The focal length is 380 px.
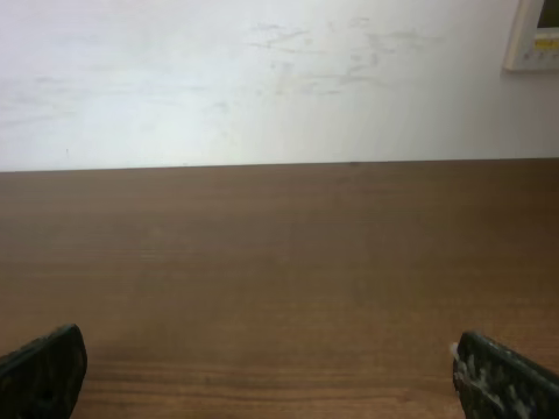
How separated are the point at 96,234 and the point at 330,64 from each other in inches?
15.64

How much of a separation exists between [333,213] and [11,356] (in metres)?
0.434

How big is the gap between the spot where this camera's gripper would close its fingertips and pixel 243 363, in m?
0.217

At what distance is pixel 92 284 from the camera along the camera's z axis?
376 mm

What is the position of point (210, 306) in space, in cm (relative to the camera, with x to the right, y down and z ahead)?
(-6.4, 8.9, 34.7)

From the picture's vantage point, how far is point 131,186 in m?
0.571

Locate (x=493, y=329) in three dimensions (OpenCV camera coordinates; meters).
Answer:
(0.178, 0.101, 0.317)

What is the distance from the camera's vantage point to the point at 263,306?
13.60 inches

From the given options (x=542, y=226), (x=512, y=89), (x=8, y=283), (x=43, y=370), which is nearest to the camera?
(x=43, y=370)

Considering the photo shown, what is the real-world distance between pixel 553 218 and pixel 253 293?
15.04 inches

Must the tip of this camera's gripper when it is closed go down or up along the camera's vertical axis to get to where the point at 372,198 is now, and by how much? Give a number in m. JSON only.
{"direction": "up", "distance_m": 0.050}

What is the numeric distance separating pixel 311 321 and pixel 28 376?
10.88 inches

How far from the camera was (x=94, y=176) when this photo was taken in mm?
609

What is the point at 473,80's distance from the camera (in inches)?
22.30

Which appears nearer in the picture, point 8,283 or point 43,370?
point 43,370

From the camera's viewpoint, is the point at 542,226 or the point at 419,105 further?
the point at 419,105

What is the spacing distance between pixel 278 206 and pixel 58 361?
16.87 inches

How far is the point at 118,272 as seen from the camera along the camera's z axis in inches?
15.44

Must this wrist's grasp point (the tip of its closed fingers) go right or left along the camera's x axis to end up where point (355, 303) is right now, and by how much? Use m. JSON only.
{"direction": "right", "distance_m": 0.072}

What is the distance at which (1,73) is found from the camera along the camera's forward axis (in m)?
0.556

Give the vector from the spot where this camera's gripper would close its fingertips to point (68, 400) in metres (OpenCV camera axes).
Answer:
(-0.047, 0.010, -0.009)

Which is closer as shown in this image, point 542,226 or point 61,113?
point 542,226

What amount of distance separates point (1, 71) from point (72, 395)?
645mm

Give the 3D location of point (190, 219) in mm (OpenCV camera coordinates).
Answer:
(-114, 13, 484)

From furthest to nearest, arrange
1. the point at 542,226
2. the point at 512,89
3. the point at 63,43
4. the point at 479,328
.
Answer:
the point at 512,89, the point at 63,43, the point at 542,226, the point at 479,328

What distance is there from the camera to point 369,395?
0.879ft

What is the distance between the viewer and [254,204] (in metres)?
0.514
